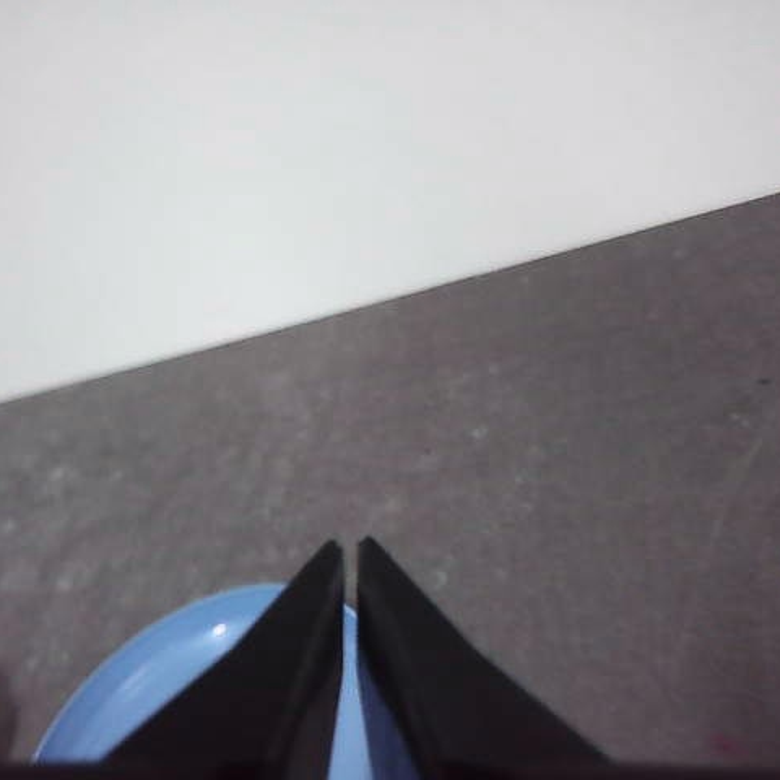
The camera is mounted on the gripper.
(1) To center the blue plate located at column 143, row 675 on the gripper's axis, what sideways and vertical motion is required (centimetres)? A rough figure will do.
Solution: 12 centimetres left, 24 centimetres down
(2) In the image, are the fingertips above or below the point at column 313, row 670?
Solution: above
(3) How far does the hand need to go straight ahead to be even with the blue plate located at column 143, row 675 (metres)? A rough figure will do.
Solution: 0.24 metres
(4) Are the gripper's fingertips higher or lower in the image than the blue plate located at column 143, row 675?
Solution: higher
